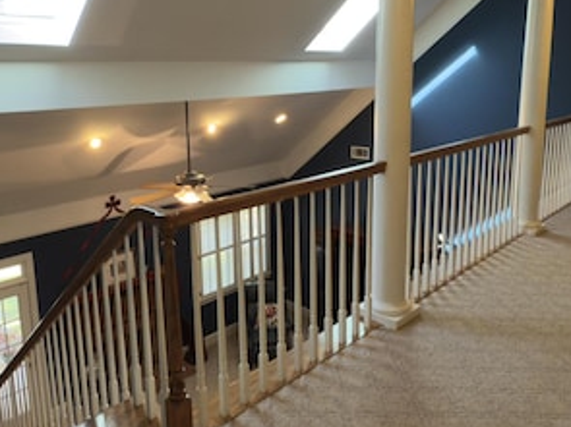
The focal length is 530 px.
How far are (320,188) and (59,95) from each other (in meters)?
2.50

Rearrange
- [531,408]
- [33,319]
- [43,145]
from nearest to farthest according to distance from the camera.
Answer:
[531,408], [43,145], [33,319]

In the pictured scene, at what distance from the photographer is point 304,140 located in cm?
831

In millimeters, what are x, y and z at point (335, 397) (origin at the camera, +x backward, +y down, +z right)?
(-2359, 765, 201)

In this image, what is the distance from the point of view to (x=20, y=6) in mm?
3339

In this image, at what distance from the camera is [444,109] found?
672 centimetres

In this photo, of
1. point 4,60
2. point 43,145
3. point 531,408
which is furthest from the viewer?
point 43,145

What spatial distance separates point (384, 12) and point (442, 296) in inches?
68.9

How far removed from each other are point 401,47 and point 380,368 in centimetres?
155

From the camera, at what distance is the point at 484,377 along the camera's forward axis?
100 inches

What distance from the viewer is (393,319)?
9.67 feet

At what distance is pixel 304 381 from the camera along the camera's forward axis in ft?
8.09

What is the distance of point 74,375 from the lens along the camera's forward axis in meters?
2.93

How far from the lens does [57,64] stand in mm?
3831

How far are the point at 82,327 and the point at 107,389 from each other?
0.34m

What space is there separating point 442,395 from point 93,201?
208 inches

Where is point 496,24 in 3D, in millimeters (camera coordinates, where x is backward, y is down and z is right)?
(-6014, -2163, 2363)

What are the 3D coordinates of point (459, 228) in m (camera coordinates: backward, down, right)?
(-3.83, 0.09, 1.20)

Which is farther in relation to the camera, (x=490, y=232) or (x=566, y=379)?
(x=490, y=232)

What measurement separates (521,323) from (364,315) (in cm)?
85

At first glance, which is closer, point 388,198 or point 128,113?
point 388,198

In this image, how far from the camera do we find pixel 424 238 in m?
3.42

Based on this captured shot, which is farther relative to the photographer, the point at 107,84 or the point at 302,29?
the point at 302,29
